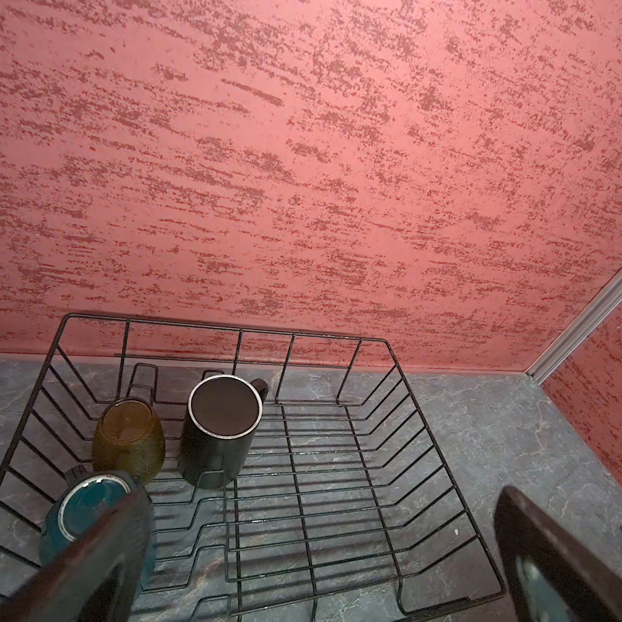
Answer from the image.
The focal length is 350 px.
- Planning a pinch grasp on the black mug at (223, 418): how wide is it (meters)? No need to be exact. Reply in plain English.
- The black mug at (223, 418) measures 0.07 m across.
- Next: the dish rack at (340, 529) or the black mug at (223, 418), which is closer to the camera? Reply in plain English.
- Of the two, the dish rack at (340, 529) and the black mug at (223, 418), the one nearest the camera is the black mug.
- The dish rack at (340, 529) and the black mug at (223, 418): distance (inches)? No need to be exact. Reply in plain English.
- The real-world distance between the dish rack at (340, 529) and the black mug at (223, 418) is approximately 9 in.
